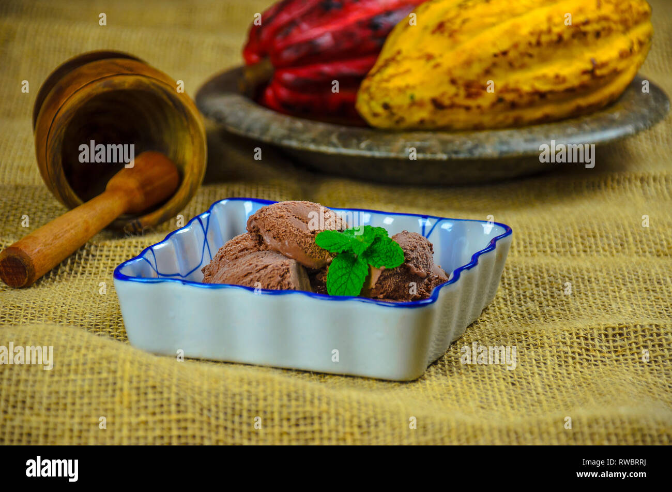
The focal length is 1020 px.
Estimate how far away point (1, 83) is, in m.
0.737
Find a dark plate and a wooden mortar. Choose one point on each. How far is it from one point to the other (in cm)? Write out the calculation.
Dark plate: at (428, 144), depth ≈ 54.5 cm
Wooden mortar: at (115, 119), depth ≈ 54.8 cm
Offset in the image plane ≈ 16.9 cm
Depth offset = 54.8 − 54.5 = 0.3 cm
Total distance = √(offset in the image plane² + depth offset²) = √(16.9² + 0.3²) = 16.9 cm
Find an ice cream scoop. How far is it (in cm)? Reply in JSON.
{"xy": [261, 272], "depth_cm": 41.3}
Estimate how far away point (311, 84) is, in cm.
59.7
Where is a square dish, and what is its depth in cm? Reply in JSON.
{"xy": [305, 314], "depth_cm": 39.4}
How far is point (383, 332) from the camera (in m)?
0.388
